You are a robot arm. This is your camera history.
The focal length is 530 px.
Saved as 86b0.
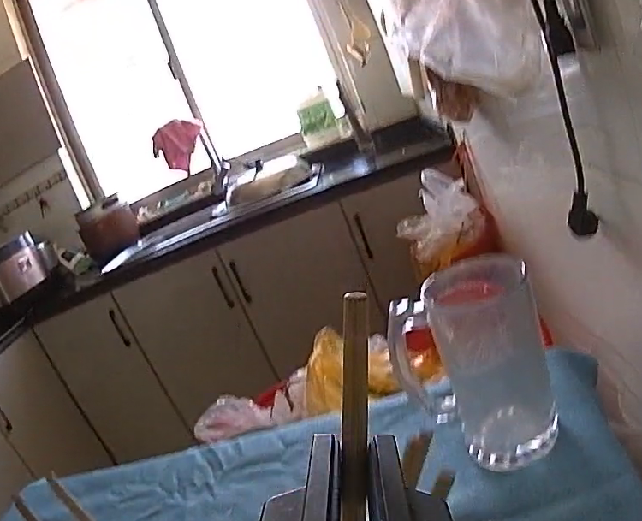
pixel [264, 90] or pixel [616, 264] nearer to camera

Pixel [616, 264]

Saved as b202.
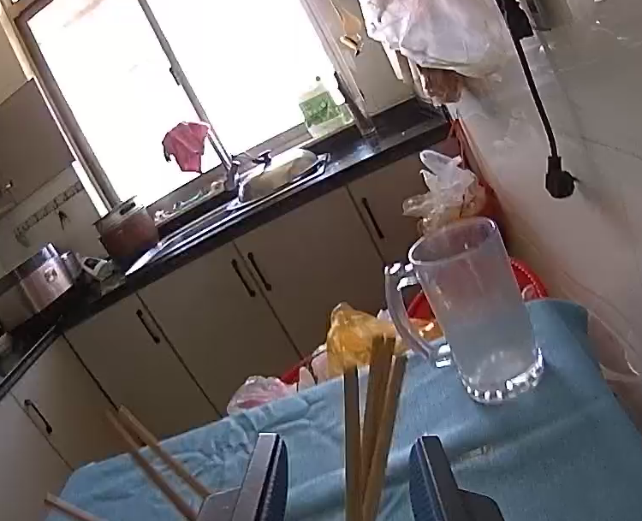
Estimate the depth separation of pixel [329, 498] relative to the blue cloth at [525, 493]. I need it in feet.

0.3 ft

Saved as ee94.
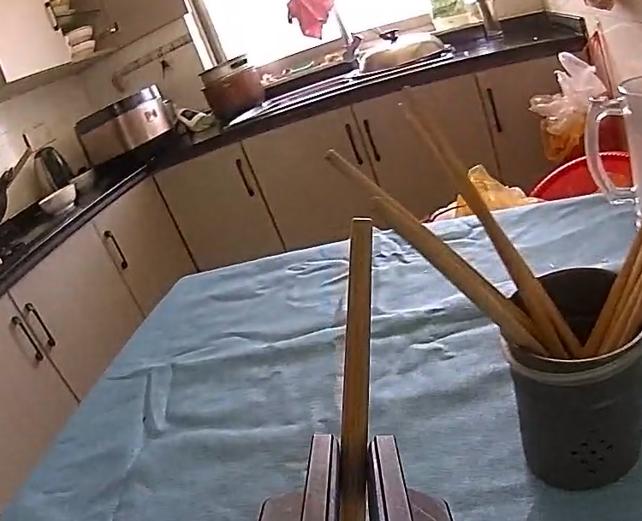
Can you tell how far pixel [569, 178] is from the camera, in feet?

3.0 ft

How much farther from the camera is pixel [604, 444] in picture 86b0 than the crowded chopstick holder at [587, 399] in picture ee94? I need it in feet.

0.4 ft

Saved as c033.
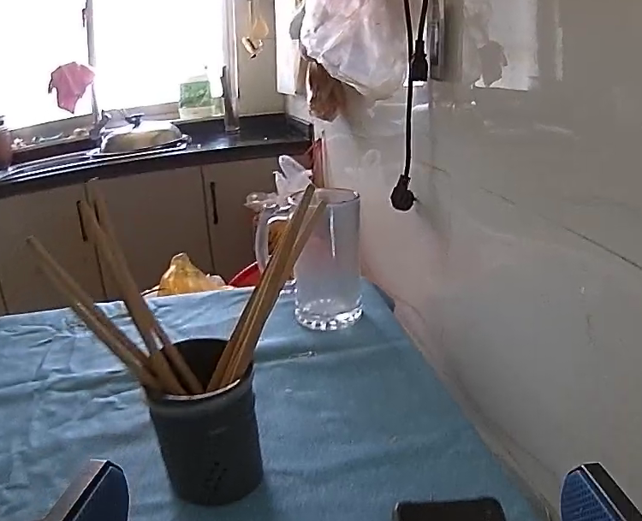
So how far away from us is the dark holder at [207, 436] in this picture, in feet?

1.1 ft

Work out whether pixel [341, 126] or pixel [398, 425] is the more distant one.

Pixel [341, 126]

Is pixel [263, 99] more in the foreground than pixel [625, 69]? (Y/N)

N

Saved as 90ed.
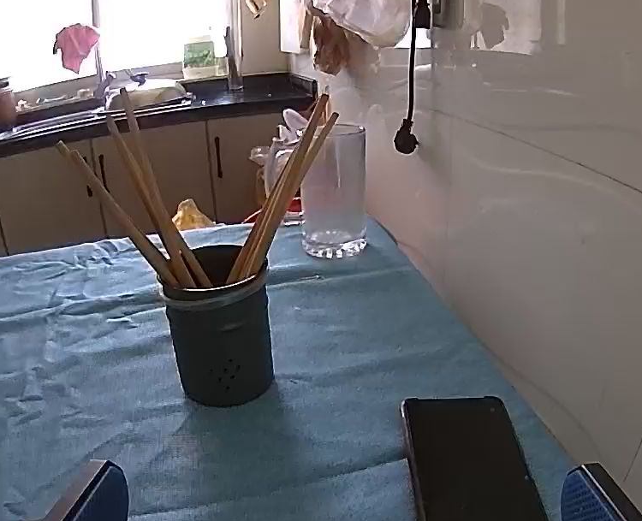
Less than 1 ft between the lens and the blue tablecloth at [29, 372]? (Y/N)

N

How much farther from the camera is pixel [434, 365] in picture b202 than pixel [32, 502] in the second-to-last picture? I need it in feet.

0.7 ft

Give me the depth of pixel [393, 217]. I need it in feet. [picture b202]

4.8 ft

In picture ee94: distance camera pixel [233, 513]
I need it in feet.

1.1 ft

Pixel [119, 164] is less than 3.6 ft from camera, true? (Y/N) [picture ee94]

N

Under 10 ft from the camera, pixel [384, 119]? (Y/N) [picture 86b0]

Y

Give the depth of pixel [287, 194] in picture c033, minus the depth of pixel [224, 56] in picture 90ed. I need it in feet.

-2.0 ft

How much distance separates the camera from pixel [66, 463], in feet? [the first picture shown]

4.8 ft

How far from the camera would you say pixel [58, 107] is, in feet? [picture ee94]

6.7 ft

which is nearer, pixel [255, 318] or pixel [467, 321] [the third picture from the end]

Pixel [467, 321]

